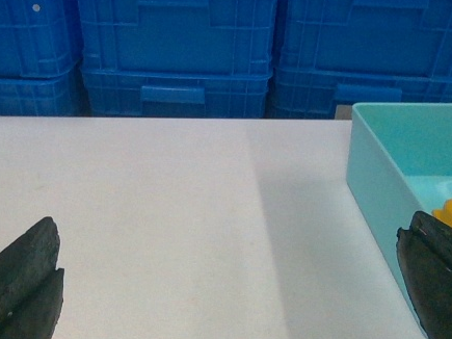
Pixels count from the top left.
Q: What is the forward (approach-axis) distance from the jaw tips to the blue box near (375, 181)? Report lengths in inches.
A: 10.2 in.
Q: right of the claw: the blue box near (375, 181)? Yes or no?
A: Yes.
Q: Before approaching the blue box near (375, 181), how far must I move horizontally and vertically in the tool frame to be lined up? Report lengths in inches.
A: Right by 6.7 in / down by 7.5 in.
